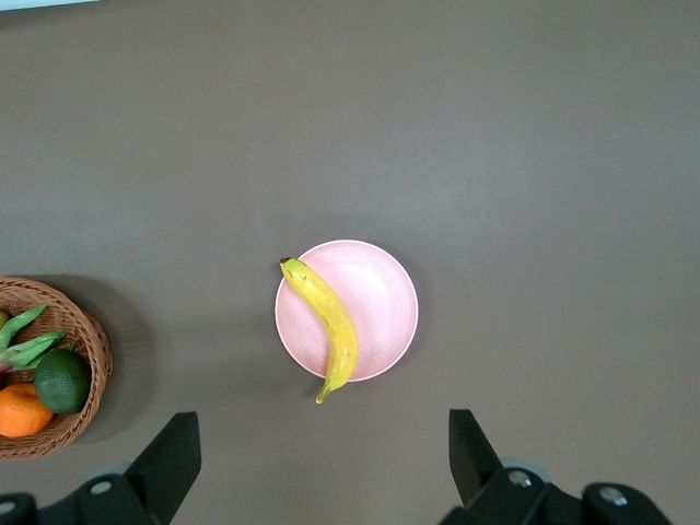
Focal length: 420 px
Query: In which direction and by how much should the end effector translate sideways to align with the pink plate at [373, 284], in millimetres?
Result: right 44 mm
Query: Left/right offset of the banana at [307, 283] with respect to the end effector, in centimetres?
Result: left 4.4 cm
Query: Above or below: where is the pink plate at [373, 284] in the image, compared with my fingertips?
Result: above
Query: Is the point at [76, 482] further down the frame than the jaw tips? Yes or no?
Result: yes
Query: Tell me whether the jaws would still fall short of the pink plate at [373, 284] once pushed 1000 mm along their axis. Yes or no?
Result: no
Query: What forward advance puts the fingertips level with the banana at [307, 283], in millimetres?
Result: 391 mm
